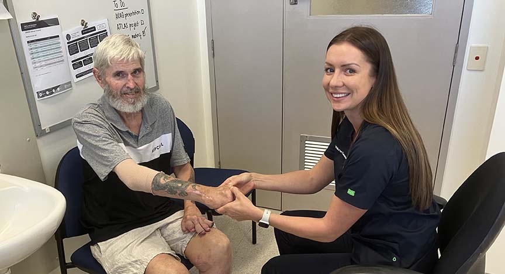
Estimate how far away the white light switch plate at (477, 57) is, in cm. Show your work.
Edge pixels: (479, 44), (475, 71)
True size ≈ 13.8 cm
Size in the image = √((479 - 475)² + (71 - 44)²) = 27 px
Focal length ≈ 390 px
Depth = focal length × true size / size in the image = 390 × 13.8 / 27 = 199.3 cm
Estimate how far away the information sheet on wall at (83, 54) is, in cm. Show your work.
Edge pixels: (84, 21), (84, 78)
True size ≈ 25.5 cm
Size in the image = 78 - 21 = 57 px
Depth = focal length × true size / size in the image = 390 × 25.5 / 57 = 174.5 cm
